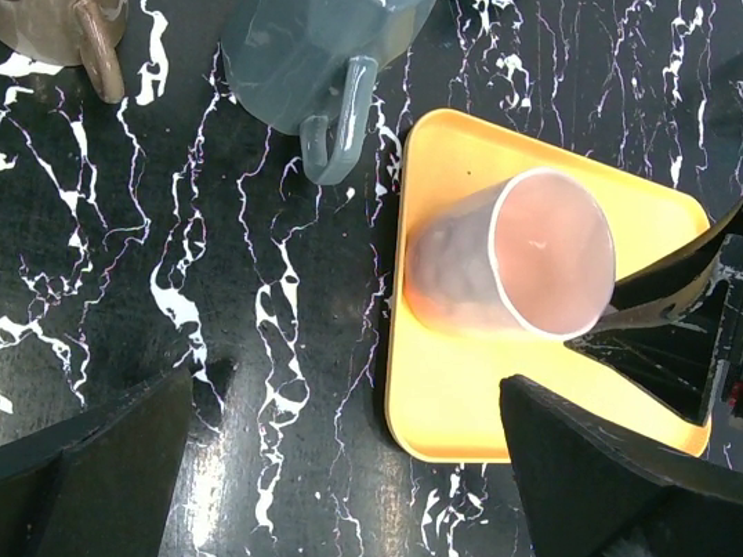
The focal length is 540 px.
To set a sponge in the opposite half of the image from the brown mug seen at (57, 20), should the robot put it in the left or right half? right
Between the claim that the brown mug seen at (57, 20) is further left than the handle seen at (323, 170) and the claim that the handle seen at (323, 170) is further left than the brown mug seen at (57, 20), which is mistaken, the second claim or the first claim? the second claim
